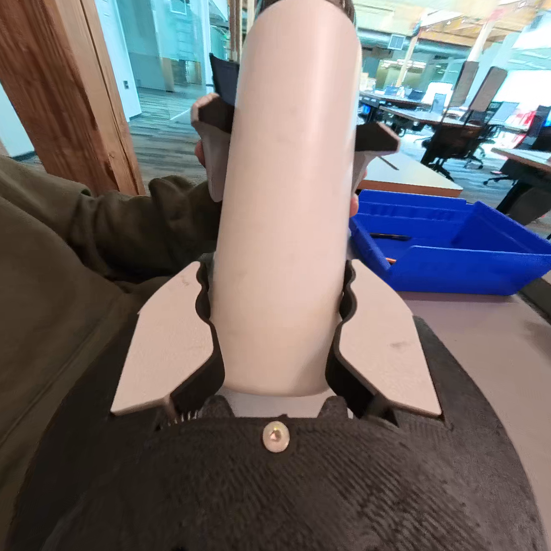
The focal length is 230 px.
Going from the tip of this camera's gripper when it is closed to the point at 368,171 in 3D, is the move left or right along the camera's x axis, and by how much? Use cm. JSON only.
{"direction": "right", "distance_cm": 31.8}

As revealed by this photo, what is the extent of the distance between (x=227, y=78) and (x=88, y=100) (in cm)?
76.8

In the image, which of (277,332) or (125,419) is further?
(277,332)

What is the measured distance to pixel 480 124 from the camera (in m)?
2.885

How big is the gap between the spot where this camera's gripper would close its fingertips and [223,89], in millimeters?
1192

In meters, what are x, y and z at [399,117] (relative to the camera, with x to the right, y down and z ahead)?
(1.693, -2.158, 3.152)

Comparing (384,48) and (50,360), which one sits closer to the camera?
(50,360)

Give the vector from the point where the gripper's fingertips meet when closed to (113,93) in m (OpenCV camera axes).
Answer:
(-0.438, -0.484, 0.479)

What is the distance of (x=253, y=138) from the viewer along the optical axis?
10.5cm

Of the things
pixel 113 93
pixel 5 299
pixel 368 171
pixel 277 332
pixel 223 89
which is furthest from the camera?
pixel 223 89

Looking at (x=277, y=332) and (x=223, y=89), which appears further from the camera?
(x=223, y=89)

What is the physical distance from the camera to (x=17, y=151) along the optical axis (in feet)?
7.545

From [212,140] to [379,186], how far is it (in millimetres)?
730

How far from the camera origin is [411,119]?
2708 millimetres

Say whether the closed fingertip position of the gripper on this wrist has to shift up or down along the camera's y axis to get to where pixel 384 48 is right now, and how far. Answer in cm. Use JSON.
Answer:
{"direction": "up", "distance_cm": 476.1}

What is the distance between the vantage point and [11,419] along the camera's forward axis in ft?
0.480

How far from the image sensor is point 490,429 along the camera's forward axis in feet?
0.181

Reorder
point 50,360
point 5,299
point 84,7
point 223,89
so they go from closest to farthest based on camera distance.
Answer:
point 50,360
point 5,299
point 84,7
point 223,89

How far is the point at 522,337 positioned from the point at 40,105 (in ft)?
3.470

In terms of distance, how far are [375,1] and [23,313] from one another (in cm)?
712.7

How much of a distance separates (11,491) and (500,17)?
775.0 cm

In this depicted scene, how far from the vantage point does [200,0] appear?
4558 millimetres

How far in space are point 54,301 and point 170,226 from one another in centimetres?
14.7

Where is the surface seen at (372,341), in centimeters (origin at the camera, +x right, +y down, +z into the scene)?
(3.3, 2.2, 7.7)

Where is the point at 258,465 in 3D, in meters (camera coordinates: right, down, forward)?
(-0.003, 0.038, 0.046)

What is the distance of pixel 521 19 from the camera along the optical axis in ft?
13.932

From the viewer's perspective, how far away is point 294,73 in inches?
4.02
